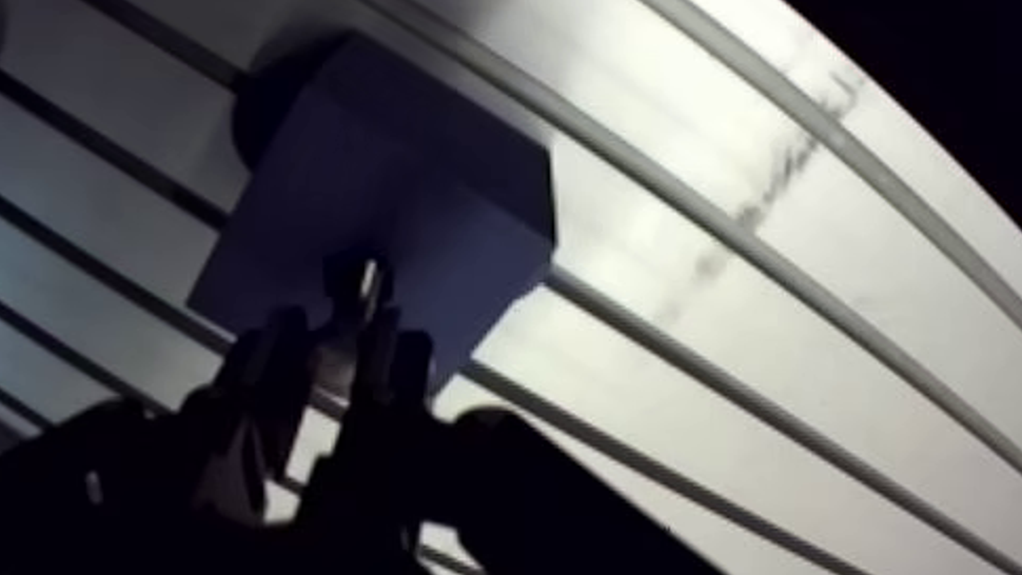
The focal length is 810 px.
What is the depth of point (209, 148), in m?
0.269
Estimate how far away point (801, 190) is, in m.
0.265
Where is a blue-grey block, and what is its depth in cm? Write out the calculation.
Position in the image: (395, 175)
Endpoints: (254, 171), (550, 256)
Apparent size = √((550 − 254)² + (256 − 171)²) = 308 px
True size ≈ 7.7 cm
Distance from the camera = focal length × true size ÷ apparent size = 810 × 7.7 ÷ 308 = 20.2 cm
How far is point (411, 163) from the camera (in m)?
0.194
